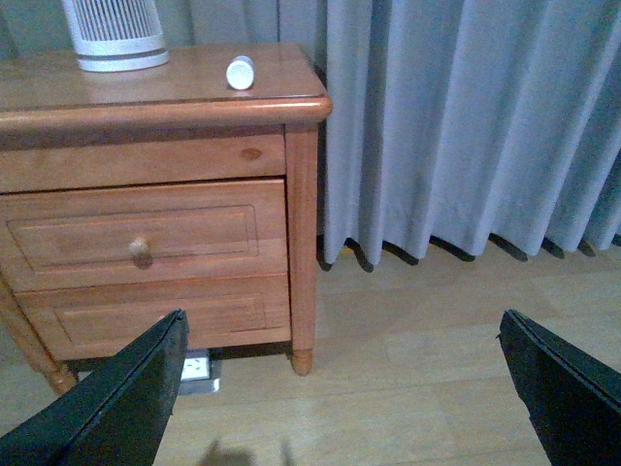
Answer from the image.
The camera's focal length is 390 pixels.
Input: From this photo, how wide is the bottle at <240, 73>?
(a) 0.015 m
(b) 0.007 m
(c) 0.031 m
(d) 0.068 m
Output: c
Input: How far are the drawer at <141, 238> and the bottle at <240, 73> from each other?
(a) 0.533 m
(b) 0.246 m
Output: b
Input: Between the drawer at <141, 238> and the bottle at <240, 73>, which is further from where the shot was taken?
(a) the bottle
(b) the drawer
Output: b
